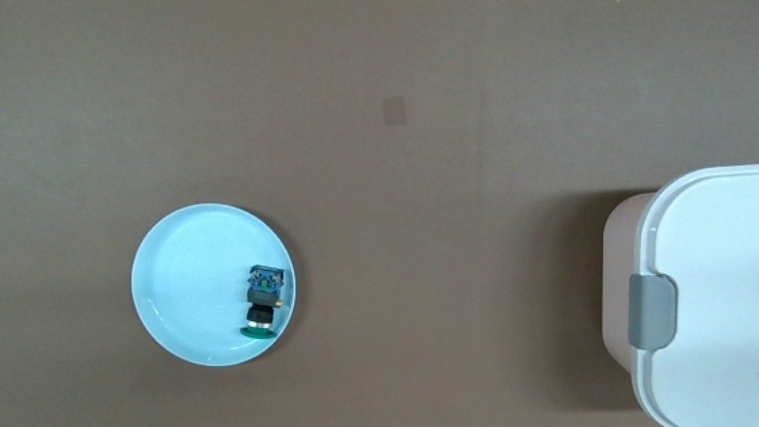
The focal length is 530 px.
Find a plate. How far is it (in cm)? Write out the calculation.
Pixel: (194, 259)
Endpoints: (132, 284), (294, 284)
Size in the image = 294 - 132 = 162 px
Actual size ~ 18.3 cm
Distance from the camera = focal length * actual size / size in the image = 530 * 18.3 / 162 = 59.9 cm
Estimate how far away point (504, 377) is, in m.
0.611
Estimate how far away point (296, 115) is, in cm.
57.4
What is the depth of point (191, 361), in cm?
59.3
